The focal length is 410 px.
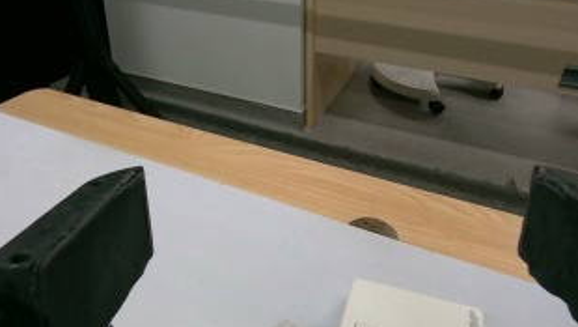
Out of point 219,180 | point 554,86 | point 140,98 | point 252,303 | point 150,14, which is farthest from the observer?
point 150,14

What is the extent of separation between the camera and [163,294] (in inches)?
11.79

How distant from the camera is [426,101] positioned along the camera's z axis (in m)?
1.704

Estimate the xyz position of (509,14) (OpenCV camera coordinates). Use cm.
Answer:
(62.3, -42.1, 111.1)

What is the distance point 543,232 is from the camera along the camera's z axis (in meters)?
0.086

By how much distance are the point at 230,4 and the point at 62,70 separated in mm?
608

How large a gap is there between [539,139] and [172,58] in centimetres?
151.9

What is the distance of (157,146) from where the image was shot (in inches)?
19.22

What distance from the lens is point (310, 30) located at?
4.521 feet

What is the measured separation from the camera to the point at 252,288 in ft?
0.989

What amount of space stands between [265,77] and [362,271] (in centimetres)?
132.3

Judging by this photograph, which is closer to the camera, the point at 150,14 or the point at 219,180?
the point at 219,180

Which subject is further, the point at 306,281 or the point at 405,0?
the point at 405,0

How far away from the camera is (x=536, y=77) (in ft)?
3.842

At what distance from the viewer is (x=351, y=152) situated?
4.942 feet

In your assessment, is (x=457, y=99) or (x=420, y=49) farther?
(x=457, y=99)

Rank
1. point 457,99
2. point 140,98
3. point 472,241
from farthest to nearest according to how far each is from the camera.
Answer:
point 457,99 → point 140,98 → point 472,241

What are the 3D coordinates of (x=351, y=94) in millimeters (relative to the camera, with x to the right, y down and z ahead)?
(292, -322, 1875)

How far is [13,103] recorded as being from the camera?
580 millimetres

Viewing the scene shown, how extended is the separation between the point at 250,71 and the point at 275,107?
168 millimetres

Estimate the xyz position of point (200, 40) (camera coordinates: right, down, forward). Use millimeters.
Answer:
(-346, -483, 1587)

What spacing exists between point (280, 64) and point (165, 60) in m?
0.549

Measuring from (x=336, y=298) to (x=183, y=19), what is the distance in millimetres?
1496
